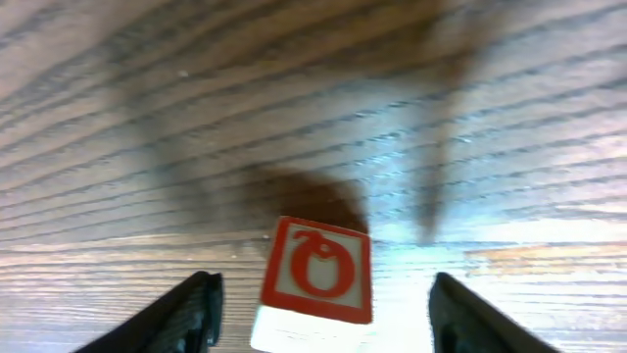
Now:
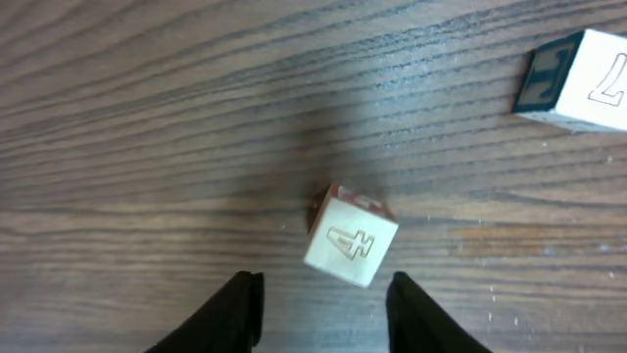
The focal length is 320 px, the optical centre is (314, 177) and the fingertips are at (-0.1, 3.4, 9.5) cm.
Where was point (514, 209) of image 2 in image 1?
[583, 227]
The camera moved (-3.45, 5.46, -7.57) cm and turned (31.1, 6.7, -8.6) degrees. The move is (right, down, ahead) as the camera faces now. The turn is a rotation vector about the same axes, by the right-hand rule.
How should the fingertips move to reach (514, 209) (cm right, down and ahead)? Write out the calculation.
In image 1: (583, 227)
Lens distortion: small
Without the rotation = (583, 227) rotated by (-31.1, -6.7, 8.6) degrees = (568, 479)
Parallax in y = 479 − 209 = 270 px
Pixels from centre = 479 − 177 = 302 px
Depth = (focal length × move down − pixels from centre × move ahead) ÷ parallax = (320 × 5.46 − 302 × (-7.57)) ÷ 270 = (1747.2 − (-2286.14)) ÷ 270 = 4033.34 ÷ 270 = 14.9 cm
Right of the camera = (x − centre x) × depth ÷ focal length = (514 − 314) × 14.9 ÷ 320 = 9.3 cm
Down from the camera = (y − centre y) × depth ÷ focal length = (209 − 177) × 14.9 ÷ 320 = 1.5 cm
From the fingertips = (right, down, depth) − fingertips = (9.3, 1.5, 14.9) − (-0.1, 3.4, 9.5) = (9.4, -1.9, 5.4) cm
Between the fingers? no
